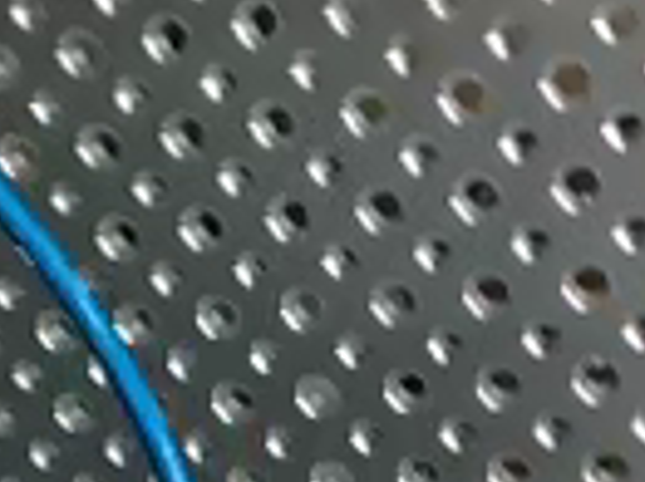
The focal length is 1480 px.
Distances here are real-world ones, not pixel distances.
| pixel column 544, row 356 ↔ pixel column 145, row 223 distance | 3.6 in. |
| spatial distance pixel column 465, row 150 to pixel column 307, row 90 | 1.4 in. |
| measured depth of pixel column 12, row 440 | 13.7 in. |
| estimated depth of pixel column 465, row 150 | 12.0 in. |
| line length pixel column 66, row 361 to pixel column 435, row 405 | 3.4 in. |
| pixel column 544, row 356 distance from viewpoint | 12.3 in. |
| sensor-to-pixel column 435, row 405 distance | 12.6 in. |
